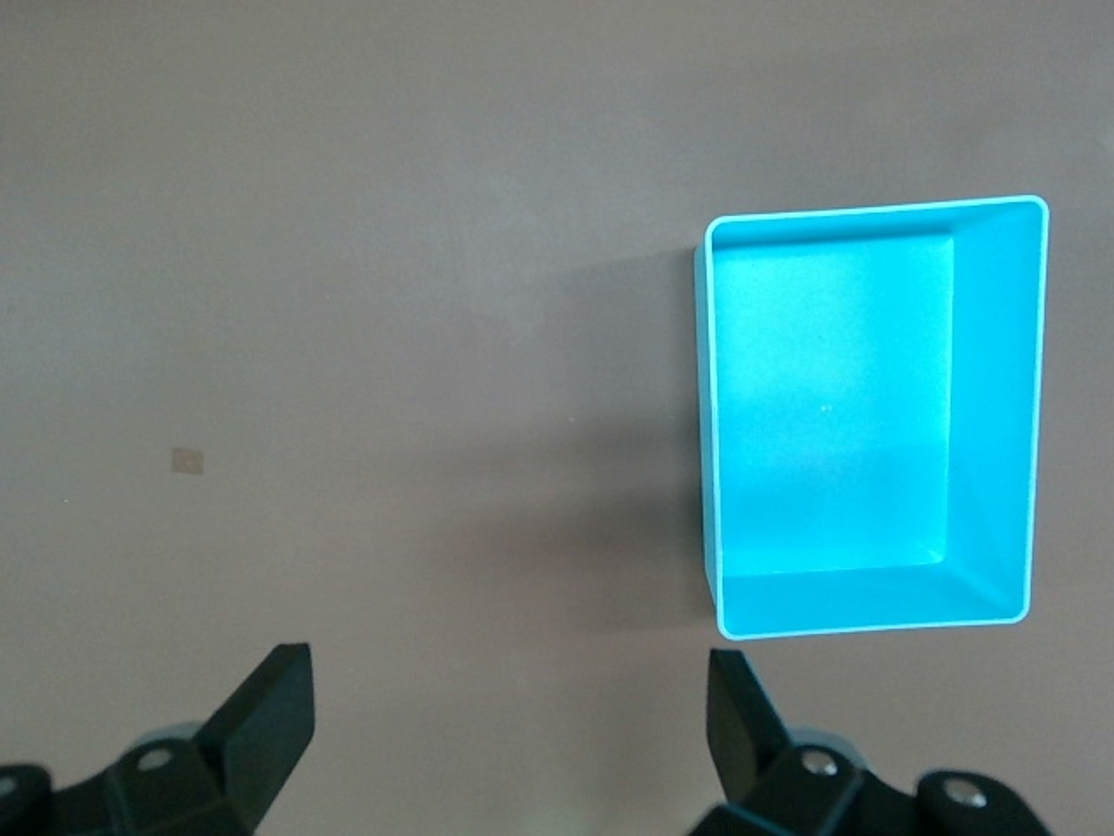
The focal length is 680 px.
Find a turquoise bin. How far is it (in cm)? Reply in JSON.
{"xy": [867, 338], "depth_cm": 56.7}
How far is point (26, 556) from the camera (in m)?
0.626
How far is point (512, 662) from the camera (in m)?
0.629
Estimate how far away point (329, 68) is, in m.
0.549
